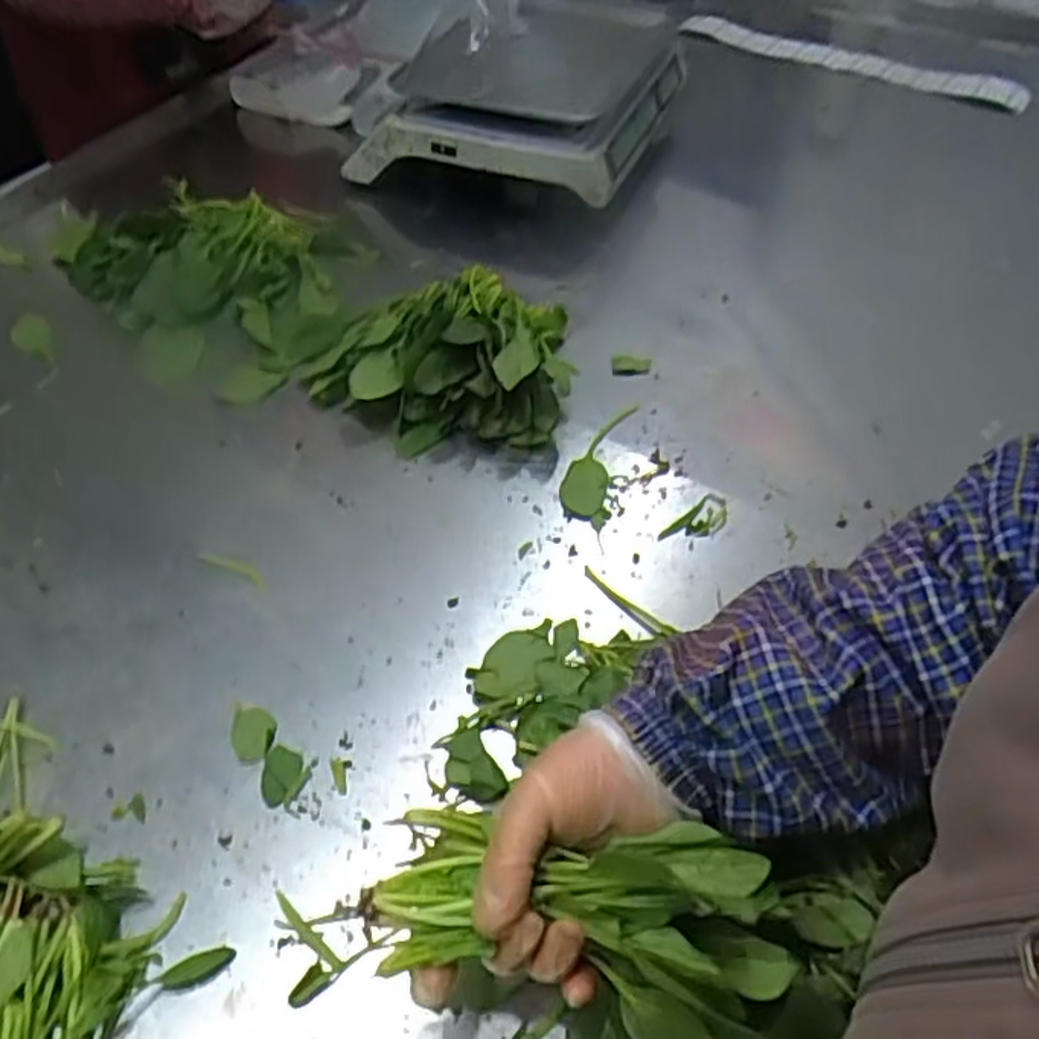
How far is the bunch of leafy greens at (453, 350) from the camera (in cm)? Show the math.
Edges: (302, 368), (573, 369)
Real size ≈ 22.9 cm
Apparent size = √((573 - 302)² + (369 - 368)²) = 271 px
Focal length ≈ 880 px
Distance = focal length · real size / apparent size = 880 · 22.9 / 271 = 74.4 cm
